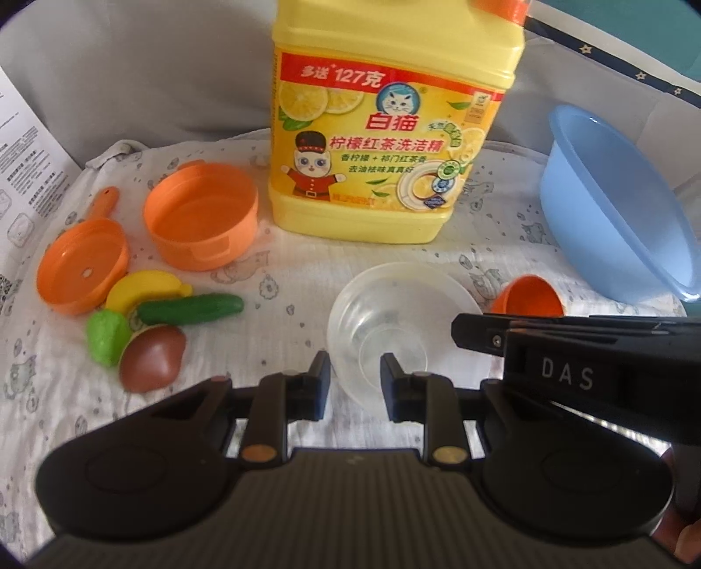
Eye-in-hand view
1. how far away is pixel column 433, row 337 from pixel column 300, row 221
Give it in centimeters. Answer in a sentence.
The distance separating pixel column 300, row 221 and pixel column 433, row 337 is roughly 13.7 centimeters.
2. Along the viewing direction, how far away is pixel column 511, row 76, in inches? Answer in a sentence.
Pixel column 511, row 76 appears at a camera distance of 6.1 inches.
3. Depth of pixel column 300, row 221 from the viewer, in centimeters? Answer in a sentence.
Measured from the camera, pixel column 300, row 221 is 24.5 centimeters away.
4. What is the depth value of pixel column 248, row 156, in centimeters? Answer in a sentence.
The camera sees pixel column 248, row 156 at a depth of 29.0 centimeters.
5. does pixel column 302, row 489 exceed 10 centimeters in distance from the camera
no
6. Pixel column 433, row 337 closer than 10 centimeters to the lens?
no
